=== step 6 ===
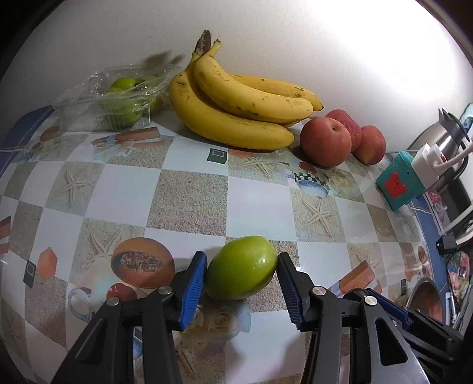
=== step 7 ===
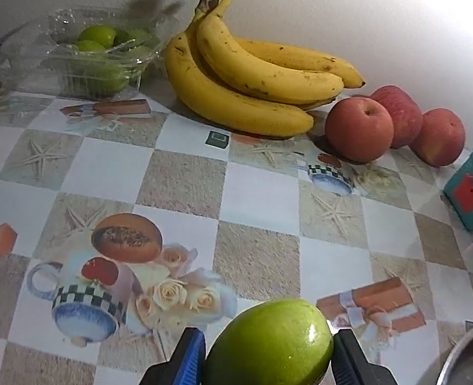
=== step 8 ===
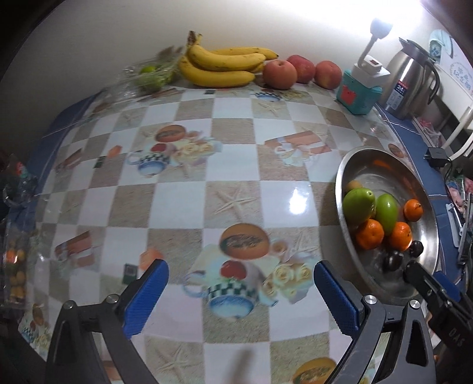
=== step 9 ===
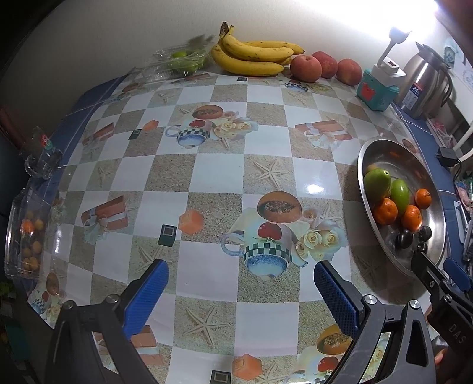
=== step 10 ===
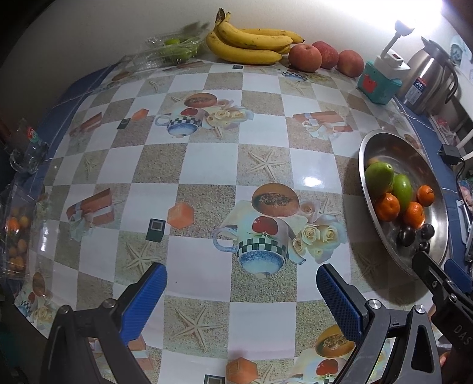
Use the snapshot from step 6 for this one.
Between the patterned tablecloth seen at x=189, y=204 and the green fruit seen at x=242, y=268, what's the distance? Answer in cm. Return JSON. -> {"result_cm": 7.8}
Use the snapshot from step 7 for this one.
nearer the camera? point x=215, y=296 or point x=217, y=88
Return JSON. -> {"result": "point x=215, y=296"}
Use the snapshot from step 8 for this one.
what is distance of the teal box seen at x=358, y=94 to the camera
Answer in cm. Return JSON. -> {"result_cm": 26.0}
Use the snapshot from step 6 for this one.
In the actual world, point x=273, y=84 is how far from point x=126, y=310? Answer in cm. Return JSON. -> {"result_cm": 27.7}
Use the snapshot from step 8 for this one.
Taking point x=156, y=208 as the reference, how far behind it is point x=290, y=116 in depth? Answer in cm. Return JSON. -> {"result_cm": 7.4}
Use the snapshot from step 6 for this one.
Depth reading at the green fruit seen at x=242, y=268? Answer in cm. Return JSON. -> {"result_cm": 10.4}
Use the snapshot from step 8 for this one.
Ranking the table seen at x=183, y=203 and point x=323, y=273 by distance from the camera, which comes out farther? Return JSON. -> {"result": "table seen at x=183, y=203"}
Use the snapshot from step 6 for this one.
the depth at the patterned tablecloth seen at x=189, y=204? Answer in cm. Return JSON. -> {"result_cm": 15.5}
